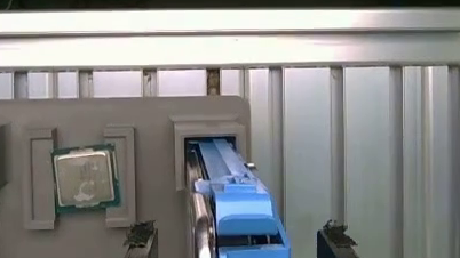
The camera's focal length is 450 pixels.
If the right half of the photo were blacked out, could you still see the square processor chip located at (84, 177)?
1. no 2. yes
2
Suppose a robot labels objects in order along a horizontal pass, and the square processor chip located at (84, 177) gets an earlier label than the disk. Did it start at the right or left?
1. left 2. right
1
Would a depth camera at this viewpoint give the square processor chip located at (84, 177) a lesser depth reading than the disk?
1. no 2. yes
1
